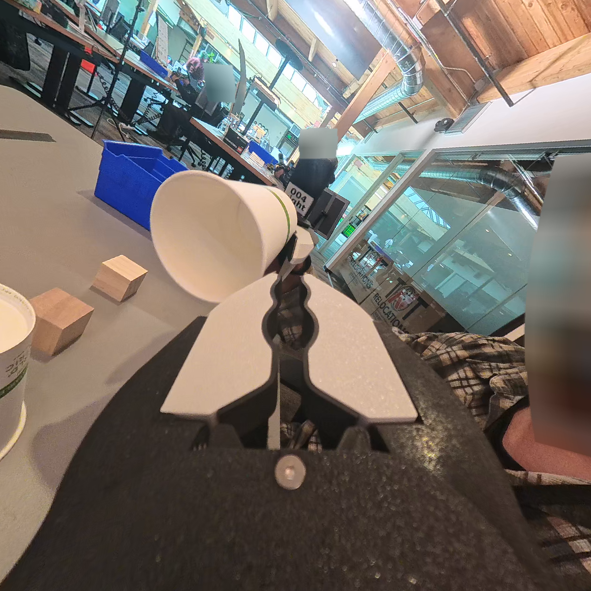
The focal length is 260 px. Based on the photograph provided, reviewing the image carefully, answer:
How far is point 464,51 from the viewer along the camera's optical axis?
3.16m

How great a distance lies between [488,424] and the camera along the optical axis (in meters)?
0.31

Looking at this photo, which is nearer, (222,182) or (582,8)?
(222,182)

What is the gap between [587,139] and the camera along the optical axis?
186.8cm

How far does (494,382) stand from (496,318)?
3.12 metres

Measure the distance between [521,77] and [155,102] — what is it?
4881 millimetres

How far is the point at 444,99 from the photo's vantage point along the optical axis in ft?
11.41

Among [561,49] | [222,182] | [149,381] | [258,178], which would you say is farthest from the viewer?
[561,49]

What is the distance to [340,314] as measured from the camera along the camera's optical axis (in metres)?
0.10

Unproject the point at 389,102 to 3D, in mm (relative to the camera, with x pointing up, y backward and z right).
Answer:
(3096, -4119, 1502)

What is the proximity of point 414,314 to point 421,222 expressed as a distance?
192.4 cm

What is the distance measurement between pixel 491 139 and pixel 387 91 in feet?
6.75

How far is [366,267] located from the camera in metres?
3.91

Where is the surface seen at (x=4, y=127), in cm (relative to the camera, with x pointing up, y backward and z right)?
(30.0, -45.3, -52.0)

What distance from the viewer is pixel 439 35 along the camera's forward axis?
3.12 metres

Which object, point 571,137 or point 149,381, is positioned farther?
point 571,137

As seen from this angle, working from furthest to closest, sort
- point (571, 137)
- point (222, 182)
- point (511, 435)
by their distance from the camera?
1. point (571, 137)
2. point (511, 435)
3. point (222, 182)

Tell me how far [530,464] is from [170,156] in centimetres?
455.5

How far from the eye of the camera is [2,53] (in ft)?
6.90

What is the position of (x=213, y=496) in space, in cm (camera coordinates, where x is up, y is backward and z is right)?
(-3.6, -4.5, -1.5)

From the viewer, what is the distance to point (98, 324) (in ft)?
0.96

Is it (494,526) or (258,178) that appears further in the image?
(258,178)

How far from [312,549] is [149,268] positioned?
18.17 inches
